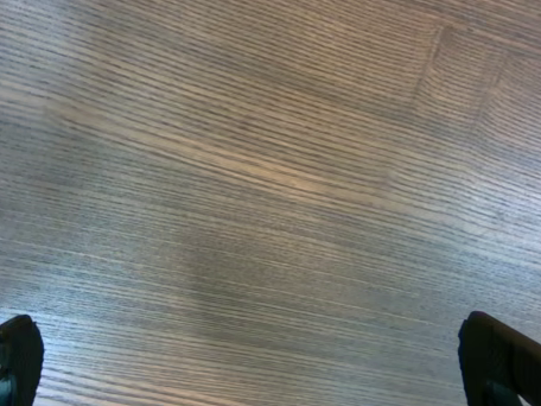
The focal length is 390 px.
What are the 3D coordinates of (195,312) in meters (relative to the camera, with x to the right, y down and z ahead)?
(-0.039, 0.057, 0.200)

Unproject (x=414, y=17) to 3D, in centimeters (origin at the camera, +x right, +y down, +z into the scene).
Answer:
(6.9, -8.9, 18.4)

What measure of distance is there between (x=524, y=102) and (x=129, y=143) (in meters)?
0.200

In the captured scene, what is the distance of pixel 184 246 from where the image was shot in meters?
0.192

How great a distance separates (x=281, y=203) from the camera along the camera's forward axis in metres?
0.194

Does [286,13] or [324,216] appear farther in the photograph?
[324,216]

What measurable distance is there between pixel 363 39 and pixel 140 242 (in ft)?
0.478

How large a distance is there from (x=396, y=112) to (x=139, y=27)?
128 mm

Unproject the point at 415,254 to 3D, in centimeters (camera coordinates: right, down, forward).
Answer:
(7.8, 2.8, 20.9)

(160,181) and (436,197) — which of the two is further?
(436,197)

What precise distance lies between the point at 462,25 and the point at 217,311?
0.188 m

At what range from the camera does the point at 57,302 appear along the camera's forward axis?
0.190m

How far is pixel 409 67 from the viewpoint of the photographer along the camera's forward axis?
0.189 meters

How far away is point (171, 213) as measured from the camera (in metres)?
0.188

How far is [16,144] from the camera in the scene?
6.78 inches

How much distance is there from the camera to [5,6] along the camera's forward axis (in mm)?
161

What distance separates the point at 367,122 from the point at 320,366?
5.29 inches

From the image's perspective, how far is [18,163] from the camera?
0.571 feet

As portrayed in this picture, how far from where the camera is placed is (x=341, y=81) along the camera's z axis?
18.6 cm

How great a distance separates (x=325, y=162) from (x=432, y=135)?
5.7cm

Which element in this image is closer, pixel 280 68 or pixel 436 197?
pixel 280 68
